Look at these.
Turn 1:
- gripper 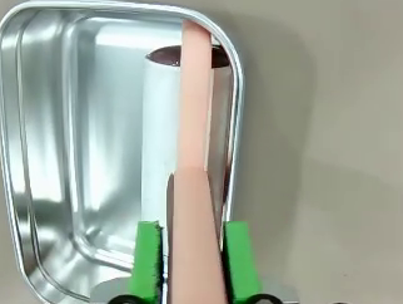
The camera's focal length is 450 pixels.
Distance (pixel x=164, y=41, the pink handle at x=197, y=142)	76 millimetres.
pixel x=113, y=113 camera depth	264 millimetres.
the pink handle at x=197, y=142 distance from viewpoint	188 millimetres.
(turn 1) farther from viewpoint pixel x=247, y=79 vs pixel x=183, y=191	Pixel x=247, y=79.
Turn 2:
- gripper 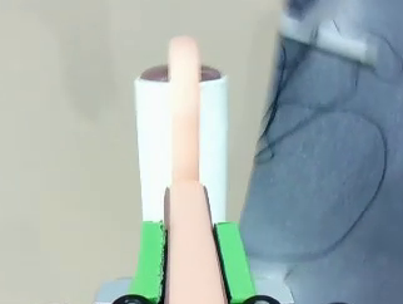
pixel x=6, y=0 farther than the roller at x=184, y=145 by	234 millimetres.
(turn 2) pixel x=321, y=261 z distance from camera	1416 millimetres.
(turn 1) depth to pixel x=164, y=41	237 millimetres.
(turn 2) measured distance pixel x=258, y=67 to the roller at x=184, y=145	272 millimetres.
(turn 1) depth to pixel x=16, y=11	196 millimetres.
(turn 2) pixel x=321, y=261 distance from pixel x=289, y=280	119 millimetres.
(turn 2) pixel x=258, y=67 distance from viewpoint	440 millimetres.
